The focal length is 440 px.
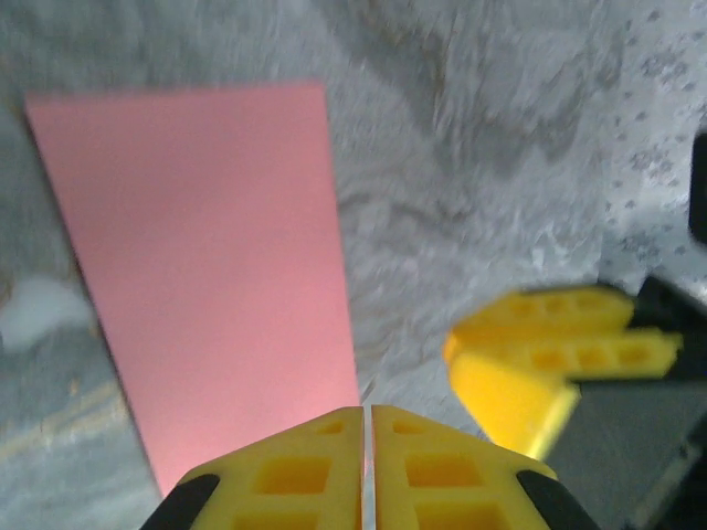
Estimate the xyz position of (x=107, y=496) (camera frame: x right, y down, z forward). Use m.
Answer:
(-0.077, 0.071, 0.131)

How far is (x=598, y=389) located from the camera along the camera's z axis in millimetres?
112

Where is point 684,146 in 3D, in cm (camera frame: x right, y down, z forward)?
(40.9, -15.0, 53.8)

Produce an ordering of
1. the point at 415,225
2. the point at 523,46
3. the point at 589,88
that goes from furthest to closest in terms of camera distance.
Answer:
the point at 589,88, the point at 523,46, the point at 415,225

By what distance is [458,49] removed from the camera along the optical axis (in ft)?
0.77

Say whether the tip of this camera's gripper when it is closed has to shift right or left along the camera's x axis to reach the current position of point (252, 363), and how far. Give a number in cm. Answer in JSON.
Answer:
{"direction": "left", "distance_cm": 4.2}

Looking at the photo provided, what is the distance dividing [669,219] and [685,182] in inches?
1.97

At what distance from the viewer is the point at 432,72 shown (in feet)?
0.72

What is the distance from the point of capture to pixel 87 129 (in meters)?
0.11

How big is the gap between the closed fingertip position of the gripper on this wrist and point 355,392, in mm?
126

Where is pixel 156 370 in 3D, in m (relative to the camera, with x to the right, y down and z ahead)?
(-0.064, 0.033, 0.136)

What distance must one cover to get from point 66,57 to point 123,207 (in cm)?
3.8

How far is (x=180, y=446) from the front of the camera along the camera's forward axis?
14.7 cm

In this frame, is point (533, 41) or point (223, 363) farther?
point (533, 41)

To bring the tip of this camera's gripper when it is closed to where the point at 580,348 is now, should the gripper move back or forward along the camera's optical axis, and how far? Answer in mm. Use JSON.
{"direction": "forward", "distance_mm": 36}

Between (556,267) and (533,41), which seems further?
(556,267)

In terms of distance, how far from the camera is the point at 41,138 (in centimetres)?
10.4

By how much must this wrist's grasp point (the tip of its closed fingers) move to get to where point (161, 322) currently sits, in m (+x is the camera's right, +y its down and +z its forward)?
(-0.063, -0.017, 0.042)

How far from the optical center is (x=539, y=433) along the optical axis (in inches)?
4.72

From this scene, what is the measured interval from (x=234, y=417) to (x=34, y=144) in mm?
109

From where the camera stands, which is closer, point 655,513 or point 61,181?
point 61,181

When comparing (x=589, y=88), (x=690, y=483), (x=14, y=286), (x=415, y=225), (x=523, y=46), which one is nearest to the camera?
(x=14, y=286)

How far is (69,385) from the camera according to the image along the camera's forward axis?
118 mm

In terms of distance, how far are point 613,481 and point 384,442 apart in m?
0.09

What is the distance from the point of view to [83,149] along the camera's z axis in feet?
0.37

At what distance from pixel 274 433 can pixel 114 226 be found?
105 mm

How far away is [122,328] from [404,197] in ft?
0.47
